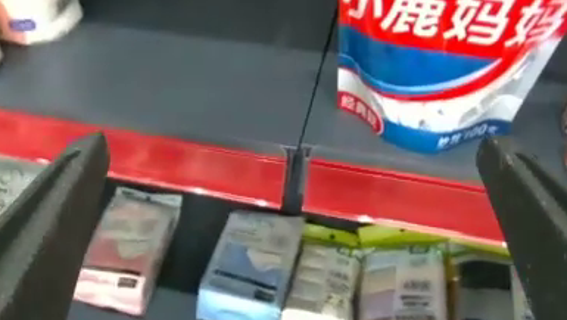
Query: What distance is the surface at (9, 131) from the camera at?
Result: Maybe 15.1 inches.
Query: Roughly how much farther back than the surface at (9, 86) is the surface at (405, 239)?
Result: My estimate is 13.7 inches.
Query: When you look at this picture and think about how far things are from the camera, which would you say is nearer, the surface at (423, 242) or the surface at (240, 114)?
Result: The surface at (240, 114) is closer.
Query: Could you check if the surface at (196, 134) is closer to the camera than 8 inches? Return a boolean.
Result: false
